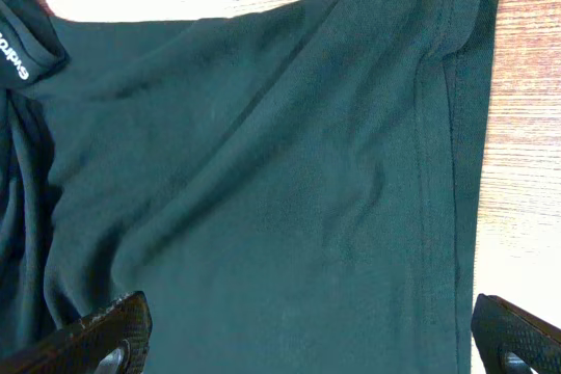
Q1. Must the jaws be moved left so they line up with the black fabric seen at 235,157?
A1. Yep.

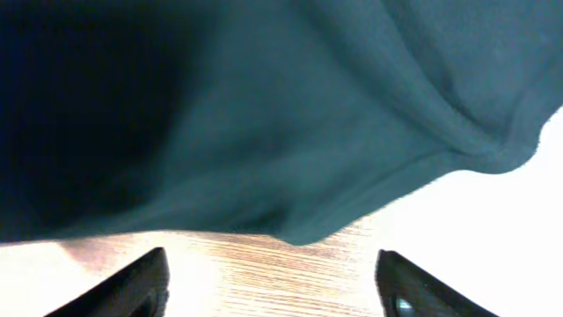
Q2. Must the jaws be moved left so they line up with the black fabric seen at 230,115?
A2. Yep.

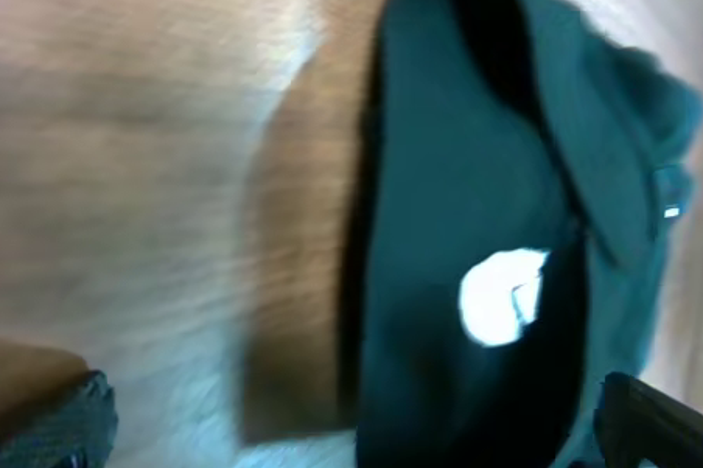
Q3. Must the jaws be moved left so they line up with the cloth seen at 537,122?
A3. Nope.

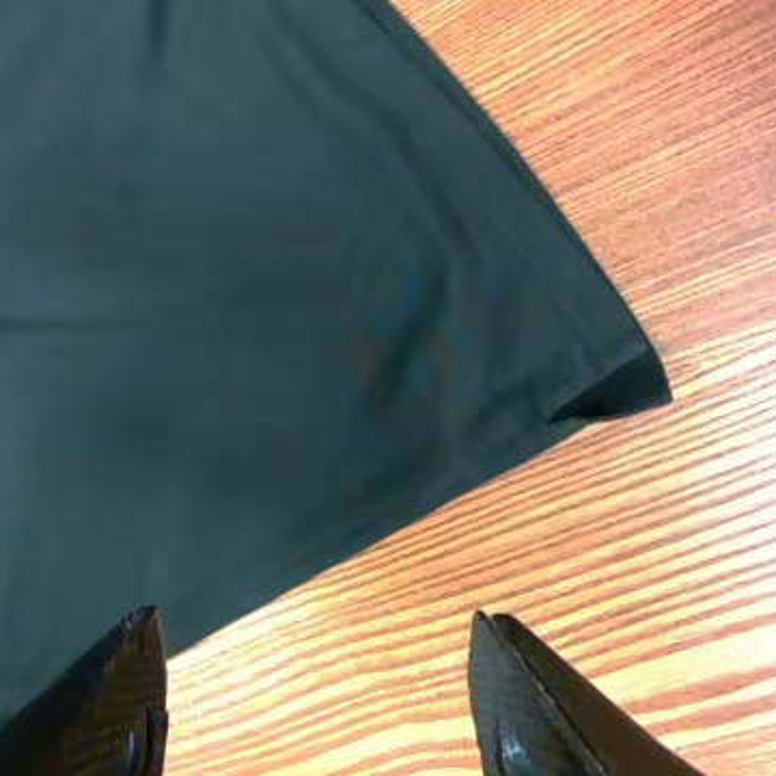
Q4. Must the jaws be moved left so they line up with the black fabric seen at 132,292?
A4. Yep.

